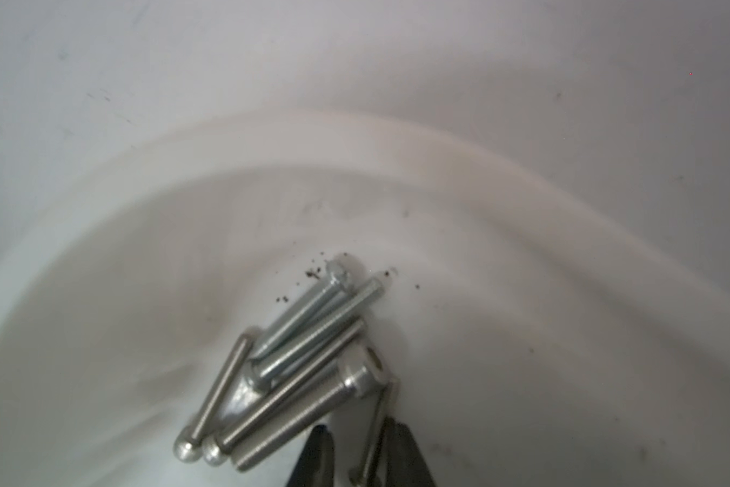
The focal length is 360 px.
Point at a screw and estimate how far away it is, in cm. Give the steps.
Position in the image: (357, 376)
Edge pixels: (238, 444), (379, 356)
Span in the image = √((379 − 238)² + (444 − 356)²) = 166 px
Actual span ≈ 4.6 cm
Distance = focal length × actual span / span in the image = 360 × 4.6 / 166 = 10.0 cm
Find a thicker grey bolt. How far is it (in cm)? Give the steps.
Position in the image: (336, 281)
Edge pixels: (269, 353), (346, 270)
Span in the image = √((346 − 269)² + (353 − 270)²) = 113 px
Actual span ≈ 3.0 cm
Distance = focal length × actual span / span in the image = 360 × 3.0 / 113 = 9.6 cm
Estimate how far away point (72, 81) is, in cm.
11.5
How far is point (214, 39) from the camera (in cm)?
10.8
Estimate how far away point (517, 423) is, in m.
0.09
